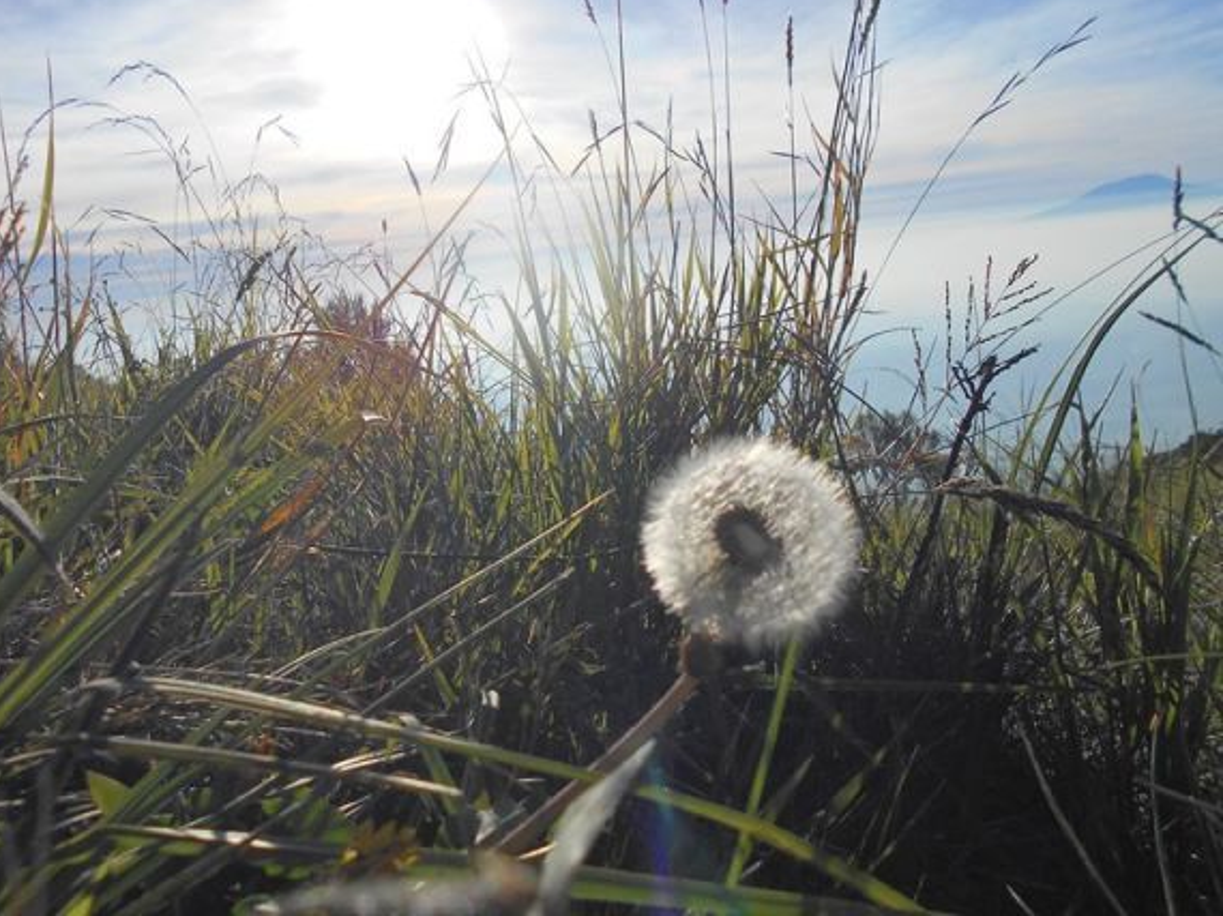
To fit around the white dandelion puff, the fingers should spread 4 centimetres.
